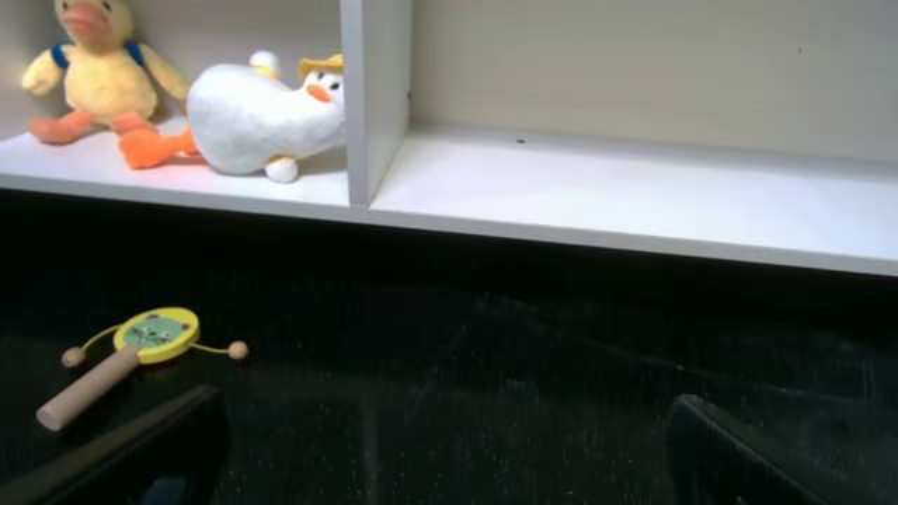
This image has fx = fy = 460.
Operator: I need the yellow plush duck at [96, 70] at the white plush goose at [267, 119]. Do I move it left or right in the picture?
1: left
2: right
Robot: 2
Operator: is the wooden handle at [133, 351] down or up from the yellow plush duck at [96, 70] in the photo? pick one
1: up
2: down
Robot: 2
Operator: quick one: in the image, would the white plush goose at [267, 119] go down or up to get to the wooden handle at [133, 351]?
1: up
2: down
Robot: 2
